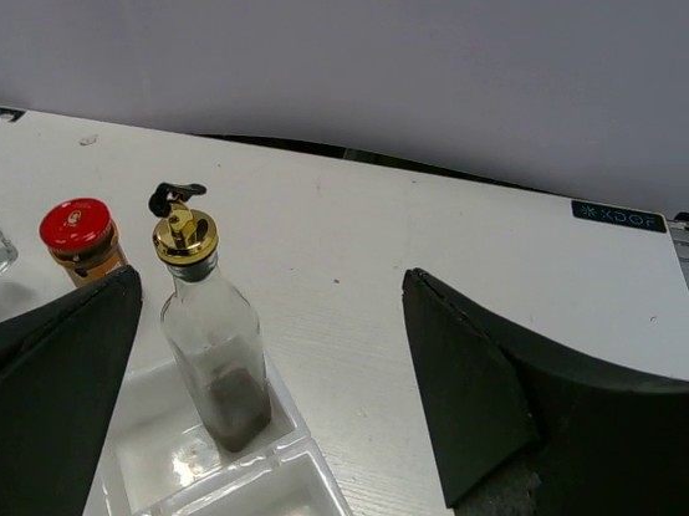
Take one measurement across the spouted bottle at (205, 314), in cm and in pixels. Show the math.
True size ~ 5.8 cm
Edges: (163, 332), (245, 299)
Size in the image = sqrt((245 - 163)**2 + (332 - 299)**2) = 88 px
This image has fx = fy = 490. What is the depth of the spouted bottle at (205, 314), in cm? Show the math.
Depth = focal length * true size / size in the image = 490 * 5.8 / 88 = 32.3 cm
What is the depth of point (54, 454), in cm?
9.6
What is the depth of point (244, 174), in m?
0.701
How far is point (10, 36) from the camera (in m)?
0.746
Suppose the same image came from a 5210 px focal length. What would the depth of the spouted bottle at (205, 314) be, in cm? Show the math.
Depth = focal length * true size / size in the image = 5210 * 5.8 / 88 = 343.4 cm
